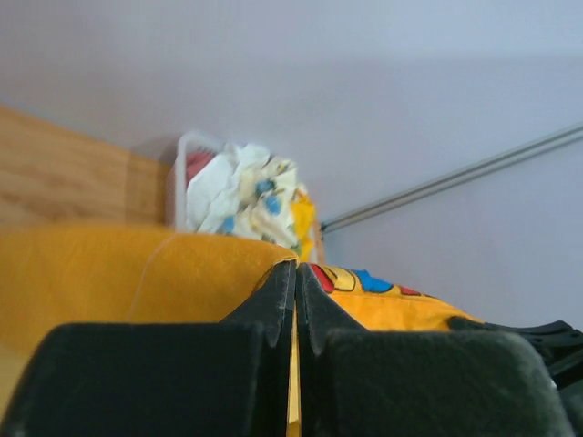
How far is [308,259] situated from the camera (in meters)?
0.759

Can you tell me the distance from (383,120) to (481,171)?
35.3cm

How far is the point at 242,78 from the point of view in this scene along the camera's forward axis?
51.5cm

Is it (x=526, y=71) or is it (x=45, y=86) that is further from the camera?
(x=526, y=71)

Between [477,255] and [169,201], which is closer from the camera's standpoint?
[169,201]

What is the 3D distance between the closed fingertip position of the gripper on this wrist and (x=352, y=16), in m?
0.410

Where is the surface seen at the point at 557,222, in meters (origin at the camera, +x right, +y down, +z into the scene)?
(0.562, 0.002, 0.760)

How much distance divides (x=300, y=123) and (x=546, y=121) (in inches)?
20.84

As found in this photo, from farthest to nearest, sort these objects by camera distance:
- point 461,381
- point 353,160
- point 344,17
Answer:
point 353,160 → point 344,17 → point 461,381

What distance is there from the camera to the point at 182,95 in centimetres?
52.7

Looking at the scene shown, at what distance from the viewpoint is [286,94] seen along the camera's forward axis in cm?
55.7

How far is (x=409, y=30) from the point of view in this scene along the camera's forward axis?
1.561 feet

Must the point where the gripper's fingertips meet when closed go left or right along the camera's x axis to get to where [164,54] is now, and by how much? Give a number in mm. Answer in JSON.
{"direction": "left", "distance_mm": 170}

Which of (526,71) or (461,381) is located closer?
(461,381)

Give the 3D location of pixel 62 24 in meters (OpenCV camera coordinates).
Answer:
(-0.265, -0.223, 0.397)

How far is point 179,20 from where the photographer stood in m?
0.414

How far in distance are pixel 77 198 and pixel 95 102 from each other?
0.476ft

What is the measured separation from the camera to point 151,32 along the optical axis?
1.386 feet

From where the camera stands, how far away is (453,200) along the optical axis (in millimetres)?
898

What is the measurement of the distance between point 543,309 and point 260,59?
29.51 inches

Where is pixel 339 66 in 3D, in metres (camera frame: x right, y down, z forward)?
(0.062, -0.228, 0.521)

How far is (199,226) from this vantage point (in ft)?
1.974

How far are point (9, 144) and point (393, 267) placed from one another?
846 millimetres

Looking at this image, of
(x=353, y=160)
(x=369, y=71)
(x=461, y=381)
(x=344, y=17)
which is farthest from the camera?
(x=353, y=160)

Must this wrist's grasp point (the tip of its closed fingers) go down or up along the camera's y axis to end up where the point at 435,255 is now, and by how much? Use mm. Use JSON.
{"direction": "down", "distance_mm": 67}

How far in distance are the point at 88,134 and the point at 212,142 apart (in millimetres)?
199

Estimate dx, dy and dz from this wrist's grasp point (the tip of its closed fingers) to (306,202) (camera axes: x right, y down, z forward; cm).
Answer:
(2.0, -5.7, 57.1)
